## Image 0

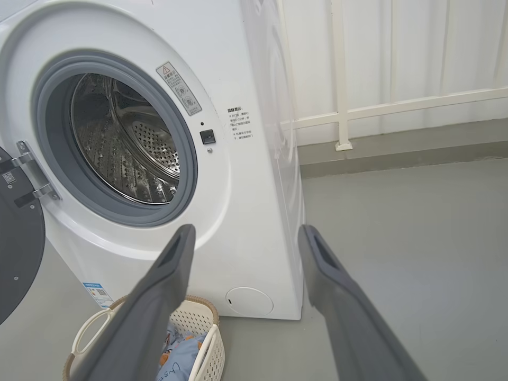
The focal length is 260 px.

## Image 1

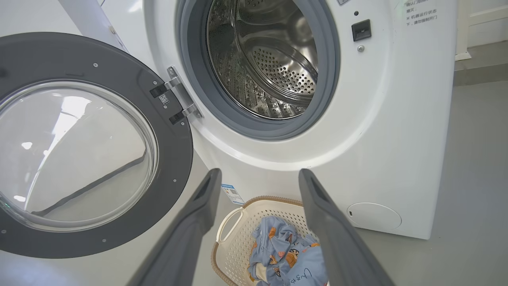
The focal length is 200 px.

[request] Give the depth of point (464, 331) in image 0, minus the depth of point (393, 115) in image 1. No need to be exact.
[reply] 24 cm
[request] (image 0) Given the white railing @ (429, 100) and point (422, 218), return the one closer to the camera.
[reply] Point (422, 218)
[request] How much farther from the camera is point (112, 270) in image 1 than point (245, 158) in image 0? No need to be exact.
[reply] 32 cm
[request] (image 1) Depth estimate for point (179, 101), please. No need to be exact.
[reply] 46 cm
